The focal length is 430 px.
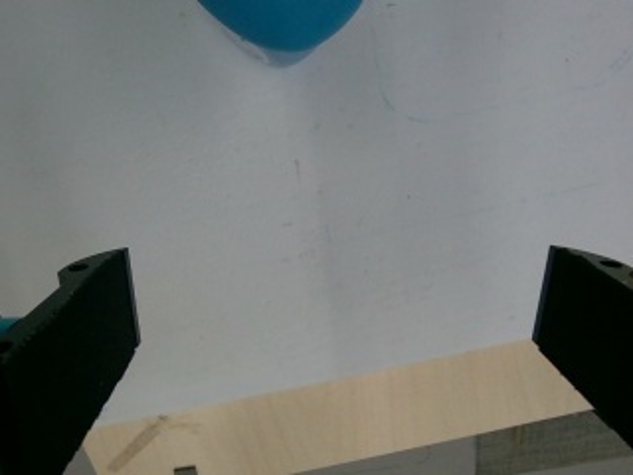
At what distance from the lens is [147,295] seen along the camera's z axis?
31.5cm

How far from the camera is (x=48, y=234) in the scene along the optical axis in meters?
0.289

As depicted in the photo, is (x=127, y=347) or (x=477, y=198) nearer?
(x=127, y=347)

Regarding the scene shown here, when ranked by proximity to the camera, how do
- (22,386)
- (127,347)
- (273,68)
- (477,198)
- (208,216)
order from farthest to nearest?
(477,198) > (208,216) > (273,68) > (127,347) > (22,386)

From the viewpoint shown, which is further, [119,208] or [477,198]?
[477,198]

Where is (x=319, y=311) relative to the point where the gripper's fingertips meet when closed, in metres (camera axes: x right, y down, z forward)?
(0.000, 0.052, 0.228)

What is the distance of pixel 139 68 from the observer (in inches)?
10.26

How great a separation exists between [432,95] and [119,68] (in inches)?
7.98

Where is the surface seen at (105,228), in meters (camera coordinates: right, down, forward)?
(-0.149, -0.006, 0.293)

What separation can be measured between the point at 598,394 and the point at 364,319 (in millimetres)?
266

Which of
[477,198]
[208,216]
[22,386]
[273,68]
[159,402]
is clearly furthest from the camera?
[159,402]

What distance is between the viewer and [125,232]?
0.296 metres

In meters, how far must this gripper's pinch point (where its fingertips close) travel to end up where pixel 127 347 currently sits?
0.051

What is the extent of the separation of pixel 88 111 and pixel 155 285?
0.423ft

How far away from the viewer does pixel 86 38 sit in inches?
9.88

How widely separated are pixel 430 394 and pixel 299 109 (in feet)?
0.955

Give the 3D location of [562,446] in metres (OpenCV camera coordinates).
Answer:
(0.858, 0.731, 1.555)

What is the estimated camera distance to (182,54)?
0.858 ft

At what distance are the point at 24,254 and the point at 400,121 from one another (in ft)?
0.916

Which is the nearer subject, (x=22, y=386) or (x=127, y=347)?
(x=22, y=386)

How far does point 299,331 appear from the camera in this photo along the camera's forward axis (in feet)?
1.132

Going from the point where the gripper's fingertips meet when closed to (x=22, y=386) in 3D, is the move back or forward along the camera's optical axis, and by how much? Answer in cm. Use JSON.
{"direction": "back", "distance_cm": 5.4}

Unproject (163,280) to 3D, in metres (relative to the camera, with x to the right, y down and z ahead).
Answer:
(-0.114, 0.032, 0.312)

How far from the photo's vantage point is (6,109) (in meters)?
0.258

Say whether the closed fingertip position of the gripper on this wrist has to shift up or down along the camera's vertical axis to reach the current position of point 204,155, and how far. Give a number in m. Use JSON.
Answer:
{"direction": "up", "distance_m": 0.062}

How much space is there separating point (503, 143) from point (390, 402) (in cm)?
25.1

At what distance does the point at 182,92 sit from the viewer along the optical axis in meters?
0.269
